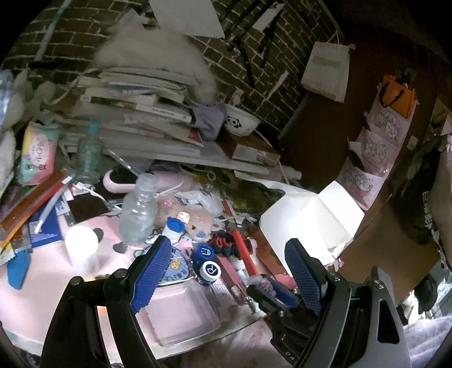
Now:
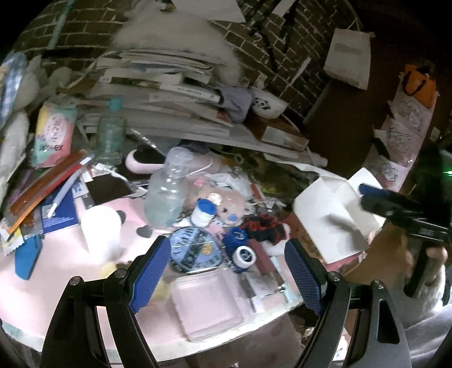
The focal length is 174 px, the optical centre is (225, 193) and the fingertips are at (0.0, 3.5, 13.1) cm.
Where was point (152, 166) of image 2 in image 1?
[126, 186]
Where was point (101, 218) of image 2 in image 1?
[83, 234]
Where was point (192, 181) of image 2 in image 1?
[162, 201]
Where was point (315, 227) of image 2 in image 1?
[281, 242]
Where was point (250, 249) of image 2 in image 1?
[216, 264]
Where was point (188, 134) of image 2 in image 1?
[160, 155]
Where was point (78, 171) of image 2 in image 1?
[60, 190]
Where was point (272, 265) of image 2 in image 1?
[238, 278]
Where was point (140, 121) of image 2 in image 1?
[116, 142]
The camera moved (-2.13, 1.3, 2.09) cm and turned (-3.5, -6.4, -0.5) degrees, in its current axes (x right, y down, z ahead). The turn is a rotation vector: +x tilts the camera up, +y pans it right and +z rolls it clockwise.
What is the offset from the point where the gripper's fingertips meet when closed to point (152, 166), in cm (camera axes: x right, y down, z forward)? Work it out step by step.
Match in image 1: (126, 186)
Lens distortion: too large to triangulate
Estimated depth ≈ 26.2 cm
Right of the camera ≈ -11.9 cm
Down from the camera ≈ -4.3 cm
Offset = (right, down, depth) - fingertips = (-11.9, -4.3, 26.2) - (0.0, 3.5, 13.1) = (-11.9, -7.8, 13.1) cm
Would the fingertips close on that exact spot? no
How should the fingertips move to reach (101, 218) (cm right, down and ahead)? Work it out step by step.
Match in image 1: (83, 234)
Lens distortion: too large to triangulate
Estimated depth ≈ 12.8 cm
Right of the camera ≈ -11.3 cm
Down from the camera ≈ 2.3 cm
Offset = (right, down, depth) - fingertips = (-11.3, 2.3, 12.8) - (0.0, 3.5, 13.1) = (-11.3, -1.2, -0.3) cm
Would the fingertips close on that exact spot? no
